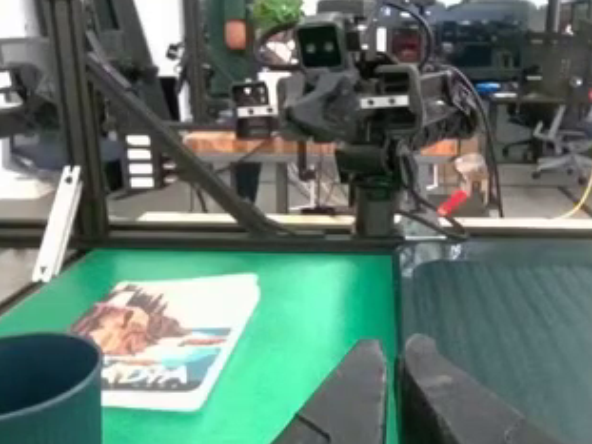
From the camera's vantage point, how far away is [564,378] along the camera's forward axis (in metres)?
0.450

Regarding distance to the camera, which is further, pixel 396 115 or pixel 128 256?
pixel 128 256

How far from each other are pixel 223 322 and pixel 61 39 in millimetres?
422

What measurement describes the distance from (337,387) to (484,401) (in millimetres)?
20

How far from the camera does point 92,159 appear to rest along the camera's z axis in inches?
31.74

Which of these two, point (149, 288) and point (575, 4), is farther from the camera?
point (575, 4)

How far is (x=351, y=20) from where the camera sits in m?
0.610

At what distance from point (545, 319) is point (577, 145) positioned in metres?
4.332

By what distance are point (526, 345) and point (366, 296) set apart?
0.174 metres

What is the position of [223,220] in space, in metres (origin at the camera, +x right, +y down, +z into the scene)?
(-0.098, -0.001, 0.868)

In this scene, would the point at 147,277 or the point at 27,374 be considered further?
the point at 147,277

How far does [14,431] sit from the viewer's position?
25.7cm

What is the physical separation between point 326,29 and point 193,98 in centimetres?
225.4

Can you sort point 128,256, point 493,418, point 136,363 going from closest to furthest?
1. point 493,418
2. point 136,363
3. point 128,256

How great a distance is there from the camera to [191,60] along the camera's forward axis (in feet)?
9.253

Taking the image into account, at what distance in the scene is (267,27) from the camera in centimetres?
270.6

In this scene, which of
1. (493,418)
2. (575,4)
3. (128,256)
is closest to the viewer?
(493,418)

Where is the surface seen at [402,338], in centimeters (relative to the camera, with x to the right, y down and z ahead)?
(9.1, 9.8, 51.2)

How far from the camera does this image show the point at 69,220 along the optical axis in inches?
30.21

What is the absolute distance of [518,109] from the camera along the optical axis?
430.1cm

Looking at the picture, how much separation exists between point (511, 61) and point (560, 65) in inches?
18.11

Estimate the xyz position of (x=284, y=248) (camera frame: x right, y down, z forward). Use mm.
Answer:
(-13, 34, 780)

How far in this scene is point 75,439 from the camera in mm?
278
